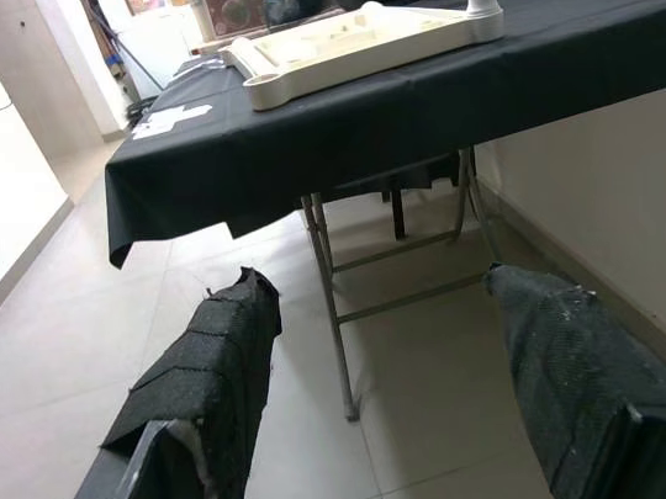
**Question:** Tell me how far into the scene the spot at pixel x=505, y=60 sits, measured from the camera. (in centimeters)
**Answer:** 63.8

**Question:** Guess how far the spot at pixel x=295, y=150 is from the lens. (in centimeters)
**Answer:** 65.0

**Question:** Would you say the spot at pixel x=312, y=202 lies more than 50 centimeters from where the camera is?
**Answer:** yes

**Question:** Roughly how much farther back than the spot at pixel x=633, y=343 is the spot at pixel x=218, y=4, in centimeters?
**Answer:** 157.7

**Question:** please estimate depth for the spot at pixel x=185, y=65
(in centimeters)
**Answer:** 125.3

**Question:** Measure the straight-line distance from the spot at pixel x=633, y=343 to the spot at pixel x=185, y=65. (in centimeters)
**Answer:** 133.6

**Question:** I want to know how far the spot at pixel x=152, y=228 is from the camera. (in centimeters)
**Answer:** 64.5

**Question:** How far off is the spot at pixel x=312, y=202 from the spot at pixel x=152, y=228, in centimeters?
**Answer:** 50.2

